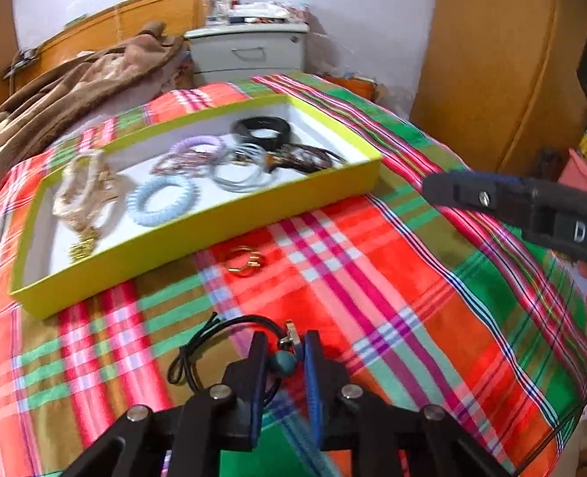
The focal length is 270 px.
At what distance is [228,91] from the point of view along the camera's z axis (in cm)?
35.1

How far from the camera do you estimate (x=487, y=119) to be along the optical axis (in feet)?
2.21

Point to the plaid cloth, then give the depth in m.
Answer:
(399, 283), 0.158 m

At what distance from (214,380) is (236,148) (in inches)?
7.14

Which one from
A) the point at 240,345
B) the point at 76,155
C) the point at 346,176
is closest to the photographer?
the point at 240,345

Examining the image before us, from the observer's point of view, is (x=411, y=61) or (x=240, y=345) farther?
(x=411, y=61)

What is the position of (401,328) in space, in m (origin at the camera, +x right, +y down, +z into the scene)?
(0.061, 0.049, 0.138)

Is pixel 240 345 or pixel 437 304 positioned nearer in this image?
pixel 240 345

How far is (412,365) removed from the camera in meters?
0.12

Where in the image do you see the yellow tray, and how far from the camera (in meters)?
(199, 230), 0.152 meters

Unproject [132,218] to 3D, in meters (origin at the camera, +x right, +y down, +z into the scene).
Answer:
(-0.119, -0.018, 0.176)

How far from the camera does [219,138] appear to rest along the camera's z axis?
9.63 inches

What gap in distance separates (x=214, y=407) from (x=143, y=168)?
9.14 inches

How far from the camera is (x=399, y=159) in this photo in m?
0.26

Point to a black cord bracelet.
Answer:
[217, 341]

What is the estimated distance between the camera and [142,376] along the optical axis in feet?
0.37

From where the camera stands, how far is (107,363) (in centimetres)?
11.3

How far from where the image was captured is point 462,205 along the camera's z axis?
11.7cm

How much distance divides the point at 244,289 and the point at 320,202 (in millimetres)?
84

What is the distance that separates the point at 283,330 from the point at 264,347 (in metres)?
0.03
